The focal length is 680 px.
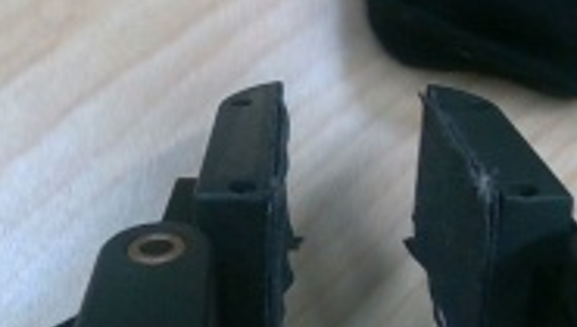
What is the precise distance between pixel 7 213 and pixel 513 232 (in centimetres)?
8.6

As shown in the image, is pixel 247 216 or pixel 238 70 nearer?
pixel 247 216

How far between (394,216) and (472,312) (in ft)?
0.143

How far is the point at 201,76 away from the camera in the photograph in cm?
13.0

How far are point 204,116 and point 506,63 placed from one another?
6.0 centimetres

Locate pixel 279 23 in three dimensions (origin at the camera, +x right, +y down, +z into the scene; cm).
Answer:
(-0.2, -2.8, 13.5)

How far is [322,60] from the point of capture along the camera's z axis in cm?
13.3

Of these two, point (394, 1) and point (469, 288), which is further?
point (394, 1)

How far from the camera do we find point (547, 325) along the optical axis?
75 millimetres

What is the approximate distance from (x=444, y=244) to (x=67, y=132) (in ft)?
0.239

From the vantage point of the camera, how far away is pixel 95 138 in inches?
4.89

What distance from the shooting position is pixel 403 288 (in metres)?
0.116

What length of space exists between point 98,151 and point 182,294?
2.54 inches

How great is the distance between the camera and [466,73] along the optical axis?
0.436ft

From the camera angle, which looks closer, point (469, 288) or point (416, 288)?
point (469, 288)

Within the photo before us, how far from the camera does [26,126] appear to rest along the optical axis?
0.124m

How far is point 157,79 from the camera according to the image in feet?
0.424

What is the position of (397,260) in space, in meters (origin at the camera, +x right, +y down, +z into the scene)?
(0.019, 0.017, 0.118)

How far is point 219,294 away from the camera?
0.079 metres

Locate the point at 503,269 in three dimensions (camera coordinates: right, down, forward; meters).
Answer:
(0.023, 0.011, 0.074)

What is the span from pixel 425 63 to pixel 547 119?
0.084ft
